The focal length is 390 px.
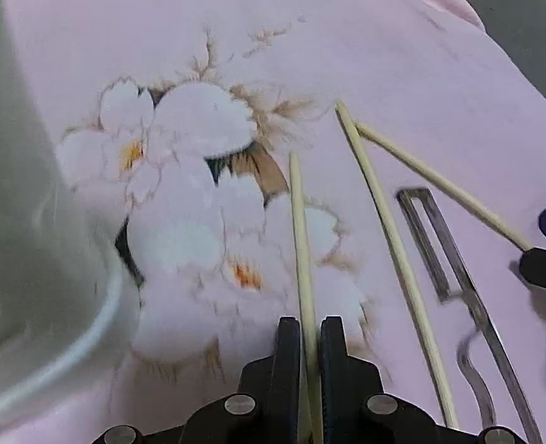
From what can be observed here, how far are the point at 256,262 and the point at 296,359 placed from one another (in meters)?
0.054

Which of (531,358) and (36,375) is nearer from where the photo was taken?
(36,375)

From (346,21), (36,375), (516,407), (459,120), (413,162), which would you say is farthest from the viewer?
(346,21)

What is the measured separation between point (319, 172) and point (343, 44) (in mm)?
108

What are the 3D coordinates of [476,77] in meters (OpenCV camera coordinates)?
(0.138, -0.101, 0.226)

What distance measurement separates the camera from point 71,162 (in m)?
0.163

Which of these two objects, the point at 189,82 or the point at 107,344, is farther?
the point at 189,82

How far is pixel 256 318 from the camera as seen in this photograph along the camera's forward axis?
136mm

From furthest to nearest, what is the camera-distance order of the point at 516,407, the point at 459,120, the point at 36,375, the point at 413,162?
1. the point at 459,120
2. the point at 413,162
3. the point at 516,407
4. the point at 36,375

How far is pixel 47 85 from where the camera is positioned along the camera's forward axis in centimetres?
18.6

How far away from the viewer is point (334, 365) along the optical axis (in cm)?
9.5

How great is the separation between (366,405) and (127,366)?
8.7 cm

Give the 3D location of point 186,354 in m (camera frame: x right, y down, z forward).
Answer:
(-0.031, 0.046, 0.128)

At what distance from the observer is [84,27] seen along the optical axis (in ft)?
0.697

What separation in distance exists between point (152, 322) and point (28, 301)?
61 mm

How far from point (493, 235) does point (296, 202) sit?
9.8 cm

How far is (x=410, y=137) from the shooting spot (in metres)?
0.193

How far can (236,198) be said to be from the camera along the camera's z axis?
0.161m

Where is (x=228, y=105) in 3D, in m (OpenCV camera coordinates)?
(-0.023, -0.058, 0.188)

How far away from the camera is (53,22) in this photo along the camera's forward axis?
21.4 cm

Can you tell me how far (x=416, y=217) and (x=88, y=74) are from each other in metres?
0.192

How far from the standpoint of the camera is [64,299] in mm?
87

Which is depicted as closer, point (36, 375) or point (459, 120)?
point (36, 375)
